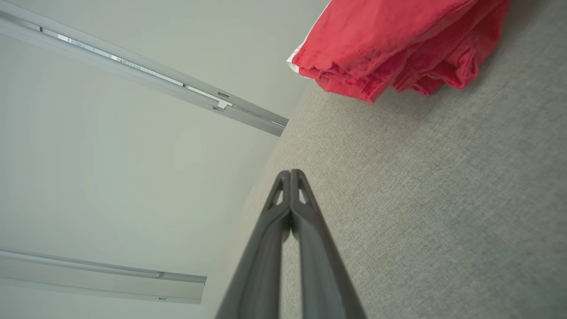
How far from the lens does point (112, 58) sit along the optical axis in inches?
21.70

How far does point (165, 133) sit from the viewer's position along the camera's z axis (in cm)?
67.5

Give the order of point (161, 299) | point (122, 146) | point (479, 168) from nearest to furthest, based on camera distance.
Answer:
point (479, 168) → point (122, 146) → point (161, 299)

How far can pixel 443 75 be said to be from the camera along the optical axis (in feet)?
0.449

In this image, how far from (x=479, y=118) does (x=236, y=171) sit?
2.393ft

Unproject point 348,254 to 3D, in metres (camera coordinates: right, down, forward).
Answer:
(0.056, 0.080, 0.183)

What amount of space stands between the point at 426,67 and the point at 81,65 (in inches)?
30.52

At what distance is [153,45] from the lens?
54.9 centimetres

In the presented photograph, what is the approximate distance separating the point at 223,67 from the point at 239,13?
0.460 feet

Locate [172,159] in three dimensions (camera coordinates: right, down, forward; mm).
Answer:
(-365, 2, 722)

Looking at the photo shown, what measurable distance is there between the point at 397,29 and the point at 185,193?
82.7cm

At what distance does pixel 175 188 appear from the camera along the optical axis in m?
0.782

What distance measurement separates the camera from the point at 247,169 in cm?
79.9

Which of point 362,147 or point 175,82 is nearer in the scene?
point 362,147

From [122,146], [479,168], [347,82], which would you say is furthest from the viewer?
[122,146]

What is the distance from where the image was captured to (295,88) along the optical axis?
0.680 metres

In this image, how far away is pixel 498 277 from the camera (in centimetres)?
9.9

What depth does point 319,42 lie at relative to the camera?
0.635 ft

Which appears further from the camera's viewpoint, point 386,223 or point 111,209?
point 111,209

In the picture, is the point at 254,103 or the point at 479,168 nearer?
the point at 479,168

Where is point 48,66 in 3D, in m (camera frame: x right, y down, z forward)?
(-0.617, -0.246, 0.539)

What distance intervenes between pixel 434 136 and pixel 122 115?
762mm

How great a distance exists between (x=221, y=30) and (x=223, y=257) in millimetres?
564
